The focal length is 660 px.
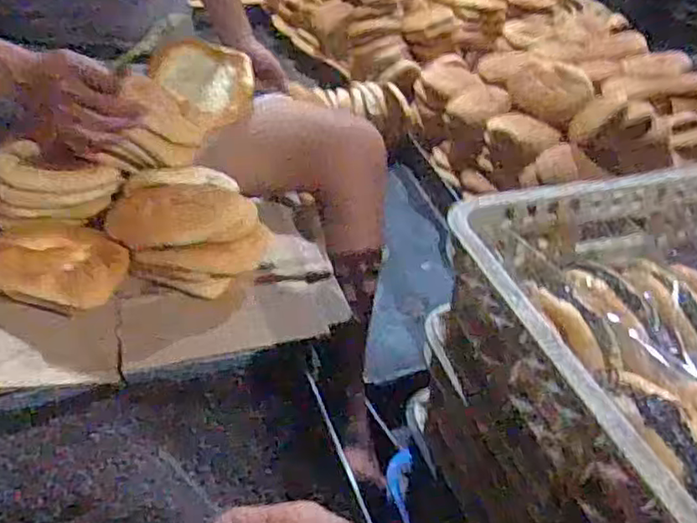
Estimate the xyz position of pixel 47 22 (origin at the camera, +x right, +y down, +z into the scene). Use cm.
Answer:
(-41.9, -33.3, 90.1)

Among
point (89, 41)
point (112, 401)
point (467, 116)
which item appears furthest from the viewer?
point (467, 116)

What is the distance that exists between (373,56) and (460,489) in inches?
62.46

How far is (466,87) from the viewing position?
1.632 metres

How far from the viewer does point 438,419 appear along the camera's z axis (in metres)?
0.671

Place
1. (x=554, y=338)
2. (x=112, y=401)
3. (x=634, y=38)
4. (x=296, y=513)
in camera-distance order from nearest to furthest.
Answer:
(x=296, y=513) < (x=554, y=338) < (x=112, y=401) < (x=634, y=38)

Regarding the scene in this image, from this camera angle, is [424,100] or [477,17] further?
[477,17]

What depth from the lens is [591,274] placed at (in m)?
0.627

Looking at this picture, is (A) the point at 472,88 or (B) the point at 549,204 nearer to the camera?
(B) the point at 549,204

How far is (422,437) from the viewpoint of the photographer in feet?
2.347

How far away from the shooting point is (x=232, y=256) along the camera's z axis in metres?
0.793

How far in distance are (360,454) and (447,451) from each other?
0.981 ft

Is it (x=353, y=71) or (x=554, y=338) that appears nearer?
(x=554, y=338)

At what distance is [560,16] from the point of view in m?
2.504

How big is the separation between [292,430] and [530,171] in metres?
0.881

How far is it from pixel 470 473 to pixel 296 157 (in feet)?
1.755

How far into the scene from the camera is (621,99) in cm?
137.2

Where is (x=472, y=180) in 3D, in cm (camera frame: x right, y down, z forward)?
(28.6, -18.7, 154.6)

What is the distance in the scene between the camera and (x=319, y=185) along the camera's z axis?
98.3 cm

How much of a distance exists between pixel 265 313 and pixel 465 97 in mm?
974

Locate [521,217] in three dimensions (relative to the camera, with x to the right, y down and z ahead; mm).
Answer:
(168, -43, 657)

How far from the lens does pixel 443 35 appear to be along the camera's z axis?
2.039 meters

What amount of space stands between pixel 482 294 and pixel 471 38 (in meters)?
1.851
